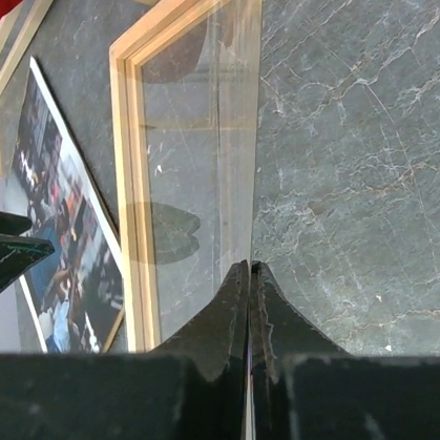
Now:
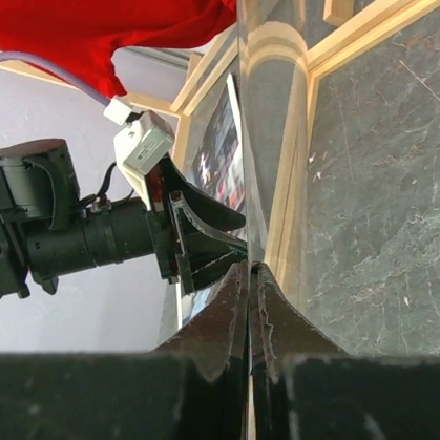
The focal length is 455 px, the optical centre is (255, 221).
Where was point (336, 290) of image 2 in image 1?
[204, 287]
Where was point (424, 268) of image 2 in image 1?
[286, 256]
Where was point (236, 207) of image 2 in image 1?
[77, 210]
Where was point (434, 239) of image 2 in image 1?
[289, 227]
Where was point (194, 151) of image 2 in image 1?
[11, 150]
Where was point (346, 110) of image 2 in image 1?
[174, 97]
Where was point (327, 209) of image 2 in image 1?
[176, 204]
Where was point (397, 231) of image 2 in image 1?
[252, 222]
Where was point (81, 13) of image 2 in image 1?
out of view
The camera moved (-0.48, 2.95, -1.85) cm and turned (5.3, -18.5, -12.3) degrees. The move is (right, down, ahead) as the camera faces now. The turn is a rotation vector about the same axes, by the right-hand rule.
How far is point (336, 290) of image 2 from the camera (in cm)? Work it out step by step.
Same point in image 1: (204, 287)
Lens distortion: small
With the camera's turn undone = (204, 287) rotated by (-5.3, 18.5, 12.3) degrees = (334, 335)
Parallax in y = 335 - 290 = 45 px
Pixels from centre = 335 - 221 = 114 px
Depth = (focal length · move down - pixels from centre · move ahead) / parallax = (455 · 2.95 - 114 · (-1.85)) / 45 = (1342.25 - (-210.9)) / 45 = 1553.15 / 45 = 34.5 cm
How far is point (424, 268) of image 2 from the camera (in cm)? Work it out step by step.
Same point in image 1: (286, 256)
Lens distortion: small
With the camera's turn undone = (286, 256) rotated by (-5.3, 18.5, 12.3) degrees = (429, 326)
Parallax in y = 326 - 268 = 58 px
Pixels from centre = 326 - 221 = 105 px
Depth = (focal length · move down - pixels from centre · move ahead) / parallax = (455 · 2.95 - 105 · (-1.85)) / 58 = (1342.25 - (-194.25)) / 58 = 1536.5 / 58 = 26.5 cm
